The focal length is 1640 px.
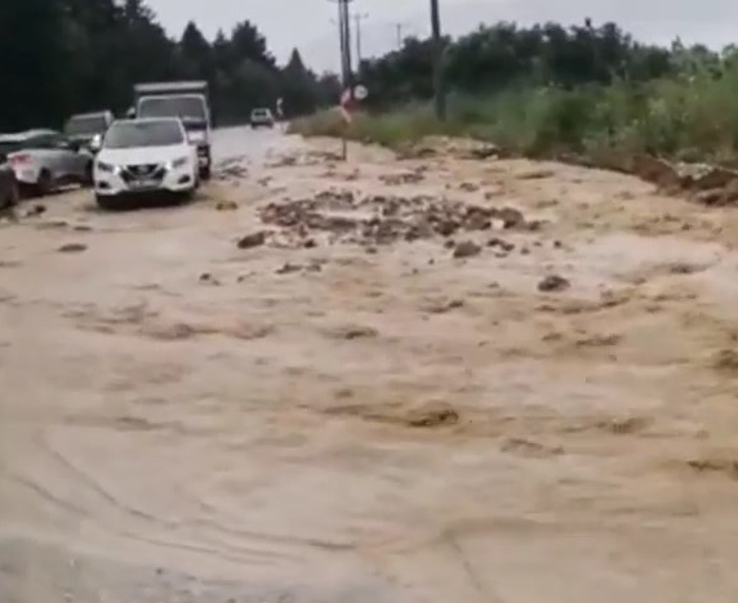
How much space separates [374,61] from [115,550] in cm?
4416

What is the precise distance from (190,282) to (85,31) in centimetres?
193

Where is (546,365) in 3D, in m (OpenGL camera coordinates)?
(0.86, -0.31, -7.99)

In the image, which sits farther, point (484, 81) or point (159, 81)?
point (484, 81)

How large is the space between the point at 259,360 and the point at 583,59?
31.0 meters

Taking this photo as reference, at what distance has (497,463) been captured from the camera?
20.0ft

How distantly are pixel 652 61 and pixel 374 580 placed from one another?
26666 mm

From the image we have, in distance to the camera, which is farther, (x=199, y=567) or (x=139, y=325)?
(x=139, y=325)

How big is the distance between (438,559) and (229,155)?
25221 mm

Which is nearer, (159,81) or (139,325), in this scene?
(139,325)

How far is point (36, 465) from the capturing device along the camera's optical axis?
6363mm

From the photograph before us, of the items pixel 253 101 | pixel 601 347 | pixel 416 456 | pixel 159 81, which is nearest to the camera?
pixel 416 456

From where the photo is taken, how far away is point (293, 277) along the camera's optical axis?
11.6m

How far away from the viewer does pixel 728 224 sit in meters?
13.4

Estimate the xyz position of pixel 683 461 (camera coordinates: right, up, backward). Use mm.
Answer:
(1145, -585, -5996)

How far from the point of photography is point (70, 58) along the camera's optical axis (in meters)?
10.1

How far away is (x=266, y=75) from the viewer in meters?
32.1

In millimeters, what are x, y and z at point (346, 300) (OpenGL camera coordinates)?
(-143, 4, -10399)

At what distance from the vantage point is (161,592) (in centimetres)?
446

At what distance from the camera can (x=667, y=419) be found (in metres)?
6.70

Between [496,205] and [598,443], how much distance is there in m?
10.5

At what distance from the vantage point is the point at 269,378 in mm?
7928

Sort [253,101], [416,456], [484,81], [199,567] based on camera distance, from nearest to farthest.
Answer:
[199,567], [416,456], [253,101], [484,81]
